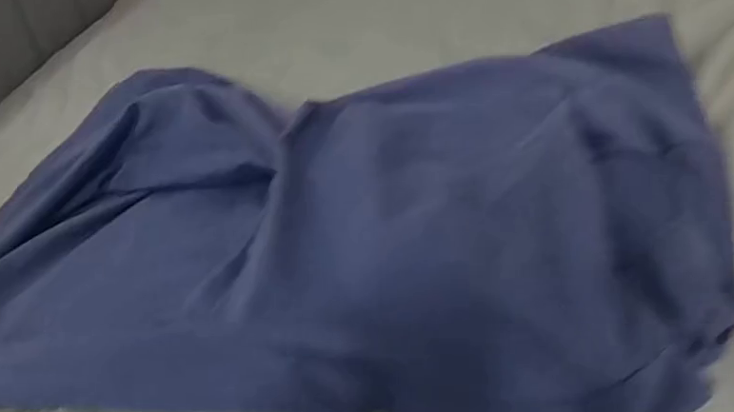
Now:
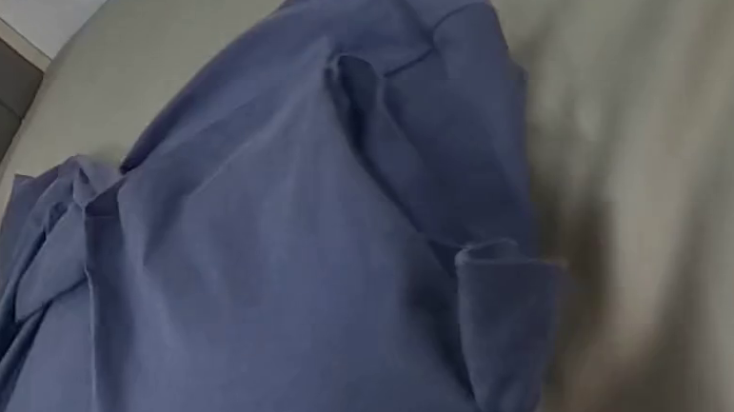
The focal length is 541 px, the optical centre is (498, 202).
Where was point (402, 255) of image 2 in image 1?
[569, 105]
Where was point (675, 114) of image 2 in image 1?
[708, 92]
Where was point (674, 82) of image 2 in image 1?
[709, 81]
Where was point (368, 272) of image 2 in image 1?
[548, 109]
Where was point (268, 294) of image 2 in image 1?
[474, 111]
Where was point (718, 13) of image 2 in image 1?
out of view
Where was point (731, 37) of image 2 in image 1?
out of view
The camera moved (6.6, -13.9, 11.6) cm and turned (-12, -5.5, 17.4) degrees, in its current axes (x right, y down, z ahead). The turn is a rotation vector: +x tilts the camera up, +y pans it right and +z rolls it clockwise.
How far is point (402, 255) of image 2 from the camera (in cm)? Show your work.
Match in image 1: (569, 105)
Lens distortion: small
With the camera's turn undone = (569, 105) rotated by (12, 5.5, -17.4) degrees = (575, -46)
Parallax in y = -46 - 255 = -301 px
Pixels from centre = -46 - 202 = -248 px
Depth = (focal length · move down - pixels from centre · move ahead) / parallax = (541 · (-13.9) - (-248) · 11.6) / (-301) = (-7519.9 - (-2876.8)) / (-301) = -4643.1 / (-301) = 15.4 cm
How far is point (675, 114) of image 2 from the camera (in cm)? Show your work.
Match in image 1: (708, 92)
Lens distortion: too large to triangulate
Depth by eye ≈ 15.5 cm
